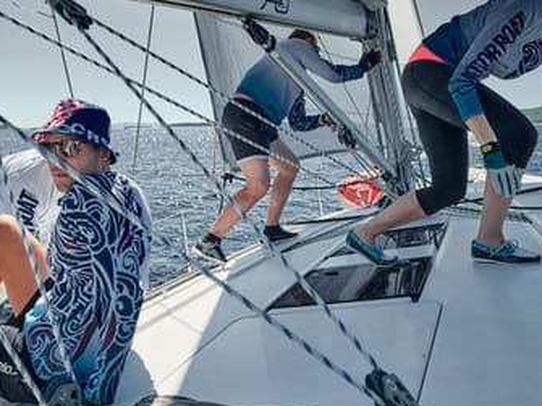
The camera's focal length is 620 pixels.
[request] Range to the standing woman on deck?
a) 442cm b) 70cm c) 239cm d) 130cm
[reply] c)
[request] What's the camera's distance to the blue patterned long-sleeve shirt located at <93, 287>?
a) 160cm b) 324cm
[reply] a)
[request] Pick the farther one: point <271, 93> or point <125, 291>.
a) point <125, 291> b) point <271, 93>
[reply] b)
